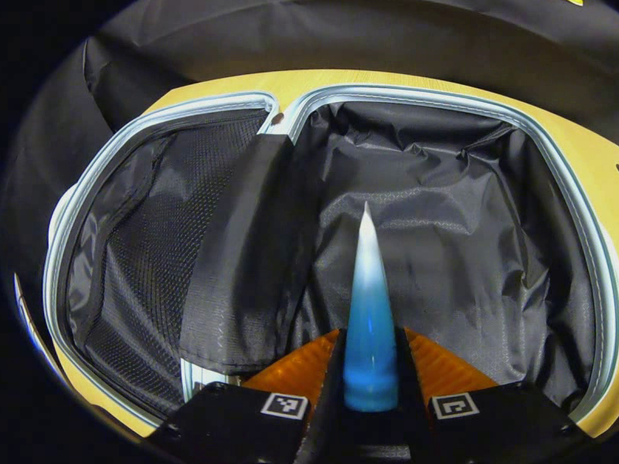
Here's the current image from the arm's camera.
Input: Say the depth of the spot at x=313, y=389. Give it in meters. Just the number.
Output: 0.078
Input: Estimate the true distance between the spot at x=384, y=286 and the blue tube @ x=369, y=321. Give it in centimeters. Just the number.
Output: 2.8
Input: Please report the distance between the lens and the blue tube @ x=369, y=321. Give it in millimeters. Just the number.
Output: 122
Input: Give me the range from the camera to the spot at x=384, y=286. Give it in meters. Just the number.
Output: 0.138
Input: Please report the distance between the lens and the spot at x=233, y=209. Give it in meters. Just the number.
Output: 0.129
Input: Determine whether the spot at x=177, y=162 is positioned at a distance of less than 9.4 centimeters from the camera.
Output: no
